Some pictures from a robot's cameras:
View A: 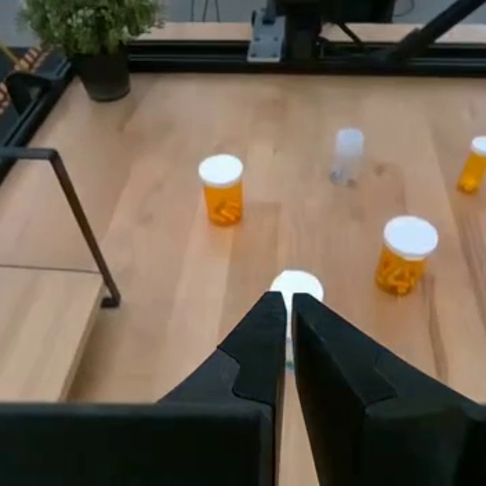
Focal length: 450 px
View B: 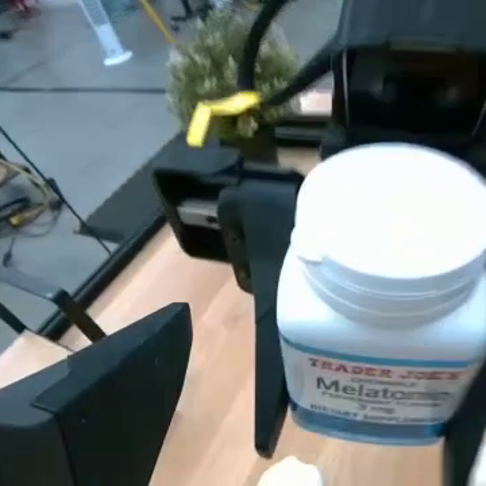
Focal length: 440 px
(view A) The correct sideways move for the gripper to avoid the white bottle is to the left.
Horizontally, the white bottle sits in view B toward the right.
